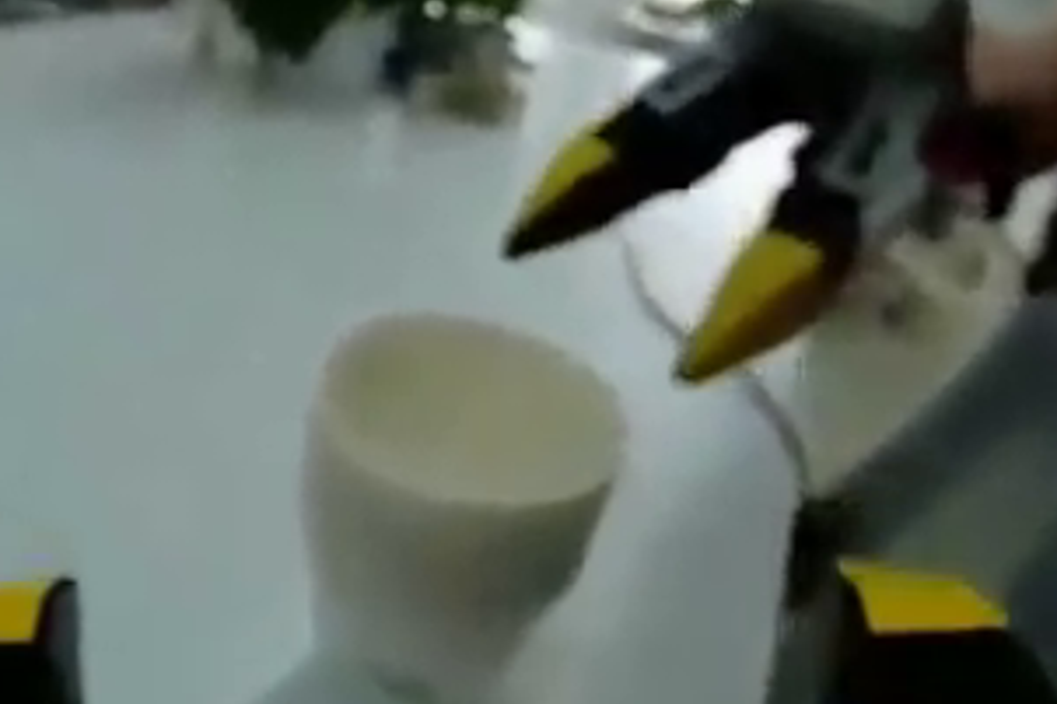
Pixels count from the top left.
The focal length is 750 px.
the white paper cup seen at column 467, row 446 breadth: 6.5 cm
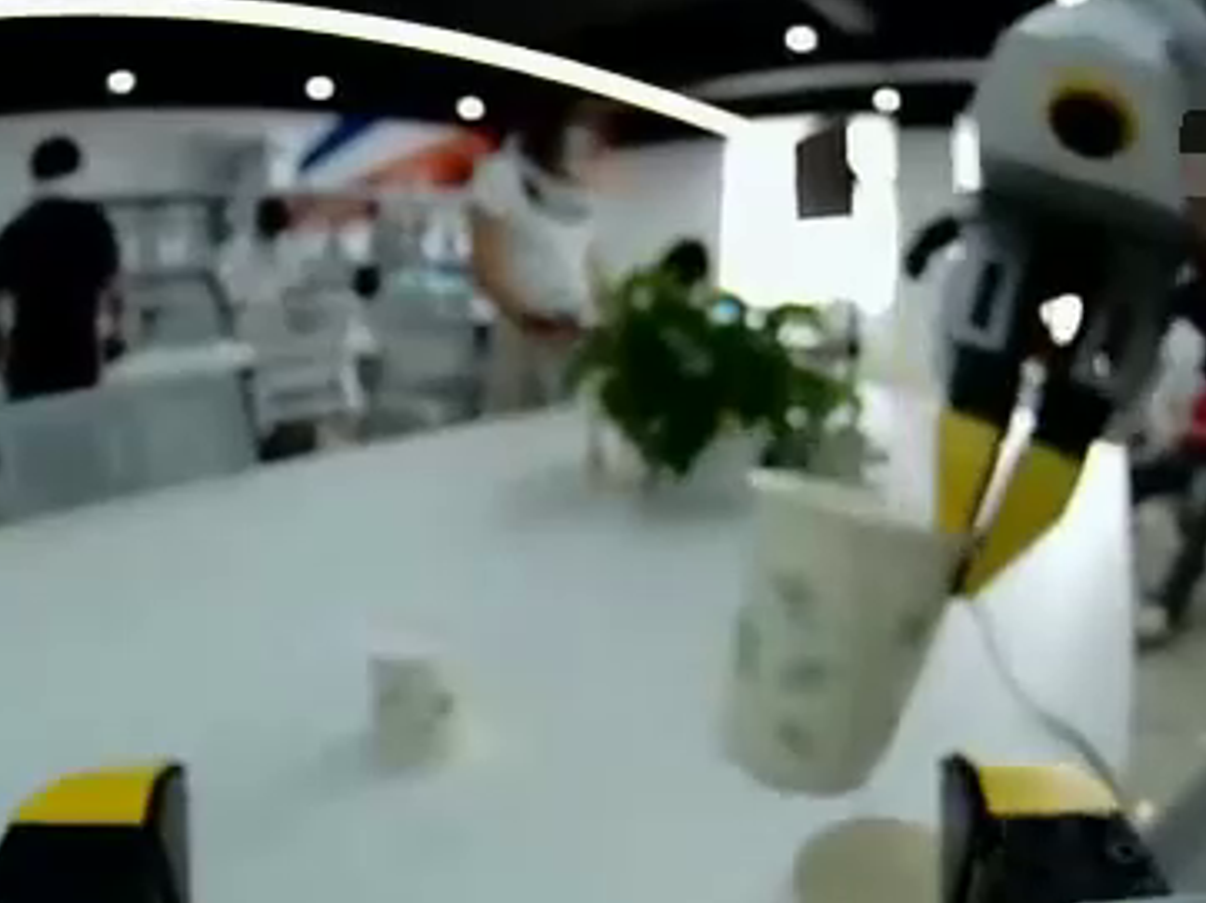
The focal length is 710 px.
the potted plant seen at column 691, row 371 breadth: 22.8 cm
